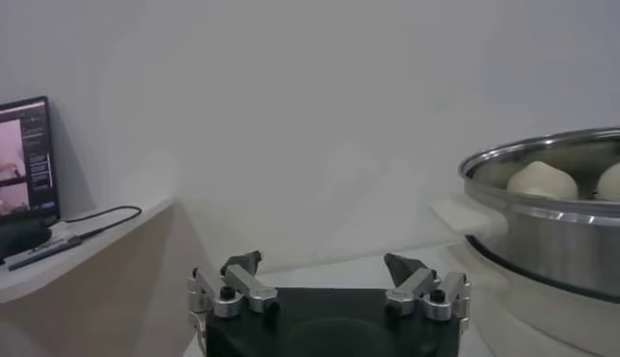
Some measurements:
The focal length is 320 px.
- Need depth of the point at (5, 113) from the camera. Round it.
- 68 cm
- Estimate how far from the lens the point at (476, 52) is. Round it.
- 58 cm
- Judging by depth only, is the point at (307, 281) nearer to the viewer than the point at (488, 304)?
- no
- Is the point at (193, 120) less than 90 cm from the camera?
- yes
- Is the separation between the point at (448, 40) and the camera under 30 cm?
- no
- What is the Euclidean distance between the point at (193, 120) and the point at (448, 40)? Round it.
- 52 cm
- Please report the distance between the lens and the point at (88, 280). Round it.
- 75 cm
